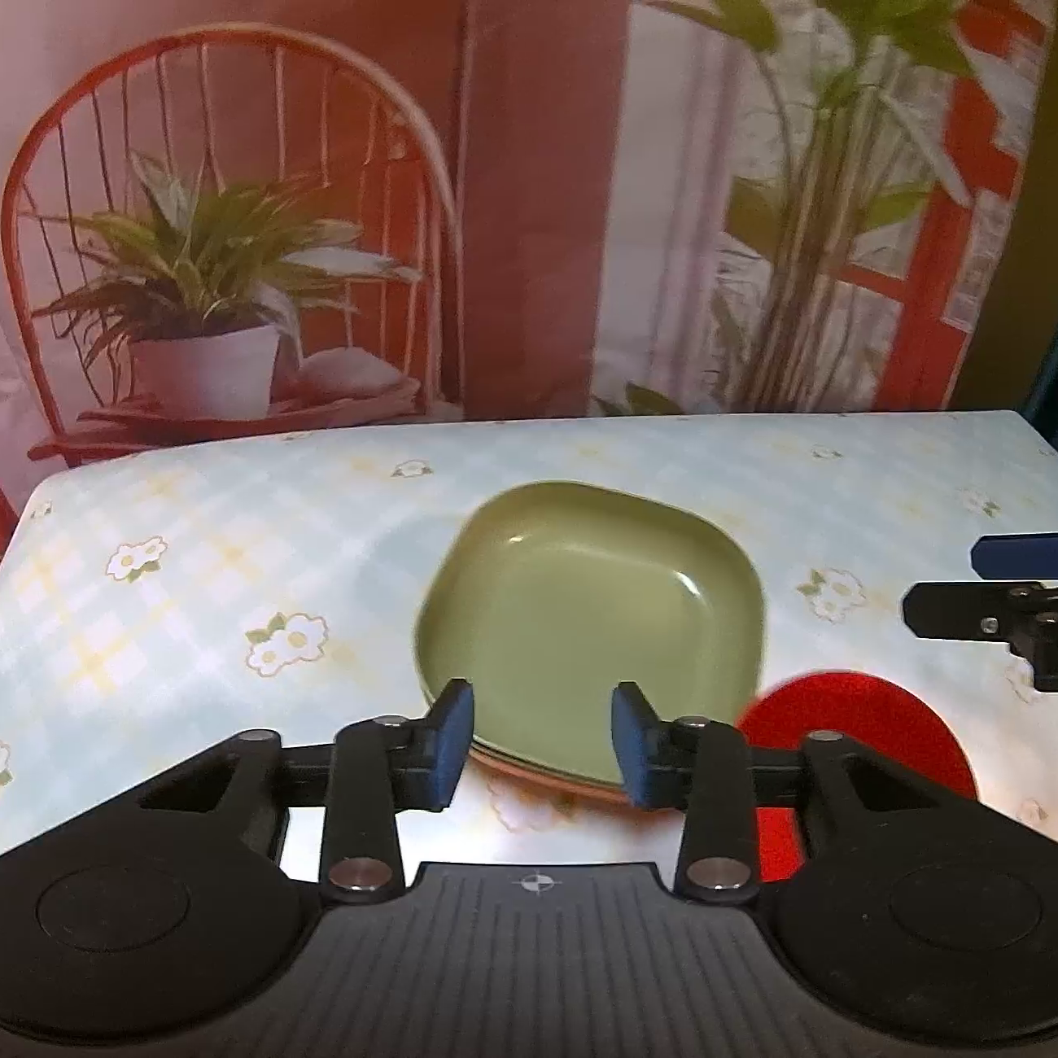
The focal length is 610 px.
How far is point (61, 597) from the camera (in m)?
0.308
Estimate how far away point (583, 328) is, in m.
0.488
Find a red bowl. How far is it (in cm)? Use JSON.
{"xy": [874, 710], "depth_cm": 22.7}
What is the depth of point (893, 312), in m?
0.469
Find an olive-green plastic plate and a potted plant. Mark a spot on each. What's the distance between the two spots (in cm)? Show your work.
Olive-green plastic plate: at (566, 589), depth: about 31.3 cm
Potted plant: at (205, 281), depth: about 39.9 cm
Difference across the image: about 36.6 cm
Depth difference = 39.9 - 31.3 = 8.6 cm
Total distance = sqrt(difference across the image^2 + depth difference^2) = sqrt(36.6^2 + 8.6^2) = 37.6 cm
